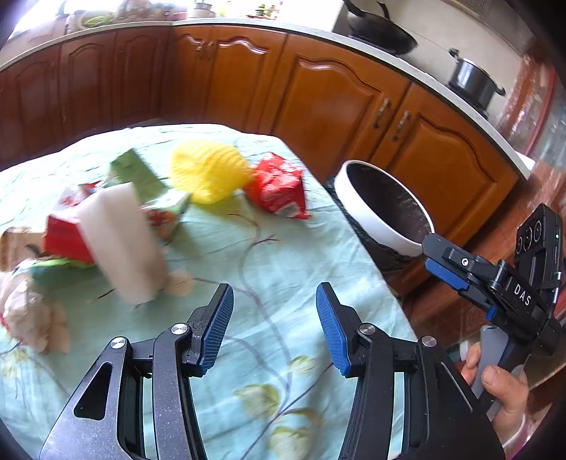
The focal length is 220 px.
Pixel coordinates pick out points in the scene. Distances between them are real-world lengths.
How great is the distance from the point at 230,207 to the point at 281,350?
161mm

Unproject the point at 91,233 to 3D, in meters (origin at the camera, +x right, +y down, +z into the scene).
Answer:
(-0.114, 0.000, 0.103)

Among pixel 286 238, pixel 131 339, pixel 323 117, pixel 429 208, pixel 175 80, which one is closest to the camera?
pixel 131 339

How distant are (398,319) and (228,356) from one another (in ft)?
0.607

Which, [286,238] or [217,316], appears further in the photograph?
[286,238]

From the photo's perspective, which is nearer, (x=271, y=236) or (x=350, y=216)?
(x=271, y=236)

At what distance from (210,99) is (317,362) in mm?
1143

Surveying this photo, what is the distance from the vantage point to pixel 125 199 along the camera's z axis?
125 millimetres

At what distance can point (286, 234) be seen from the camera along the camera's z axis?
238mm

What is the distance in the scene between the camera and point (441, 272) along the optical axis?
120mm

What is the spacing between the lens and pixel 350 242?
0.259 m

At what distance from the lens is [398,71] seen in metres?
0.425

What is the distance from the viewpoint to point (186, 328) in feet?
0.246

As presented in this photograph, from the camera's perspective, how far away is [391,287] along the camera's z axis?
0.822 metres

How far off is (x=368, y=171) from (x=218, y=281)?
354 mm

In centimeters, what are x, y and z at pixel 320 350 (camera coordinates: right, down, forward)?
(3.8, 9.3, 15.2)

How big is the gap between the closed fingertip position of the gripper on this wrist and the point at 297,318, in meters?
0.062

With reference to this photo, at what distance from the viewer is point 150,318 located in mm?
140

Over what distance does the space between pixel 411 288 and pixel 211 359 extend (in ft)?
3.063

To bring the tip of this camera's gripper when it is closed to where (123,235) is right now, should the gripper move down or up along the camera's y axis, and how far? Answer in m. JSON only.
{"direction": "up", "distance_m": 0.033}

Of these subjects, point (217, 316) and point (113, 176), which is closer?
point (217, 316)

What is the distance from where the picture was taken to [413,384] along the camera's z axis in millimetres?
52

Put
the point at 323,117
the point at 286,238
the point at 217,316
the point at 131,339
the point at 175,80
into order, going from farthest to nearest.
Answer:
the point at 175,80 → the point at 323,117 → the point at 286,238 → the point at 131,339 → the point at 217,316

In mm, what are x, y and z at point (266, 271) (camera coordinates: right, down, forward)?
(-5, 36, 202)

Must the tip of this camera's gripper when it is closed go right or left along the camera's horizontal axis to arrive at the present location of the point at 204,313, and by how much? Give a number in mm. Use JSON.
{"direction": "left", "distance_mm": 29}

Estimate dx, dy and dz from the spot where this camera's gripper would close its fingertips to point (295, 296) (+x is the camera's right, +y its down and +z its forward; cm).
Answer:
(2.1, 2.3, 6.1)

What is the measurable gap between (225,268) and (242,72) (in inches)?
35.54
